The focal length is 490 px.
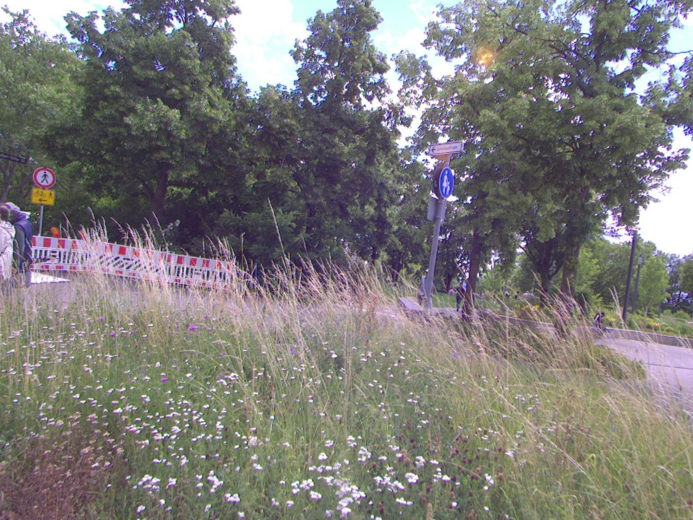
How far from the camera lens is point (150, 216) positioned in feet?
62.5

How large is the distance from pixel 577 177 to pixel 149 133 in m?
12.0

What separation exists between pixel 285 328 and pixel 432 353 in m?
1.79

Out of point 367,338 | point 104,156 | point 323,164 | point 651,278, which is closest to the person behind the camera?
point 367,338

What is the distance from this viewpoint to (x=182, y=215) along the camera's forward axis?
21455 millimetres

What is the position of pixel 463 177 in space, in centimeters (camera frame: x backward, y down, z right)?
(-1321, -215, 322)

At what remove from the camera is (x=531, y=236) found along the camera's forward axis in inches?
1068

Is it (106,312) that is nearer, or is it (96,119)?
(106,312)

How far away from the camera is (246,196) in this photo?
702 inches

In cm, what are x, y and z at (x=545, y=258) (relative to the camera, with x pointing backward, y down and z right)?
(-2770, -12, 1154)

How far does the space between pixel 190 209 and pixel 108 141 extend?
5324 millimetres

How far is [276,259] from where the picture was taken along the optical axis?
1649cm

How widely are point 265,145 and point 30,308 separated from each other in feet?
42.9

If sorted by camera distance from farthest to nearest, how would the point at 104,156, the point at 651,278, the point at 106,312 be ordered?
the point at 651,278, the point at 104,156, the point at 106,312

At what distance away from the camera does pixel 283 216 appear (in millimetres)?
15706

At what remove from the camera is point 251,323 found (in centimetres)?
569

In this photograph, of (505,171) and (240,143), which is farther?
(240,143)

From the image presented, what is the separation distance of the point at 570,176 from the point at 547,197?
3.52 meters

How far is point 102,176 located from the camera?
70.1ft

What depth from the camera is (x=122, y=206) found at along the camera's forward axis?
22874mm

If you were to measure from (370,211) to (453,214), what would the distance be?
28.1m

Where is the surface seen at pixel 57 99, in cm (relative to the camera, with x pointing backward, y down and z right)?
(-1909, -579, -1087)

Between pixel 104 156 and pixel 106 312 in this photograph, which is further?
pixel 104 156
